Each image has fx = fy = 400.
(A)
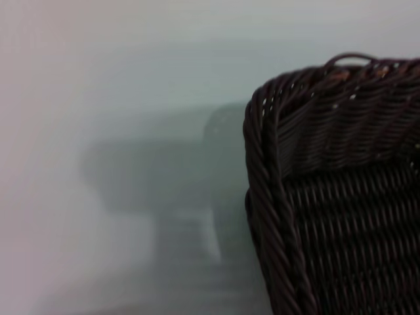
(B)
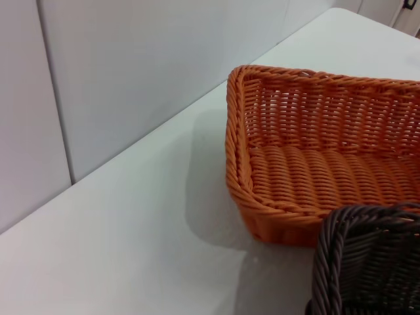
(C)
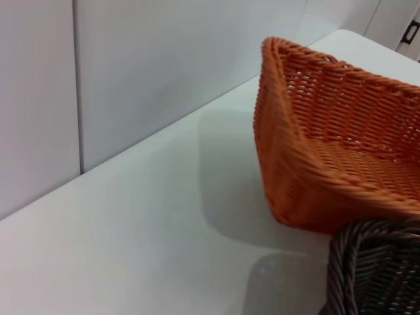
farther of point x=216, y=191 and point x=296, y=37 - point x=296, y=37
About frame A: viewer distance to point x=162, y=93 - 35.0 cm
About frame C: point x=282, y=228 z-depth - 40.3 cm
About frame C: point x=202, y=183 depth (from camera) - 42.7 cm
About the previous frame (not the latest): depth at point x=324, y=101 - 45.3 cm
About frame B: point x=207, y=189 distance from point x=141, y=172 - 7.4 cm
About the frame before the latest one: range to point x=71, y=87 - 33.4 cm
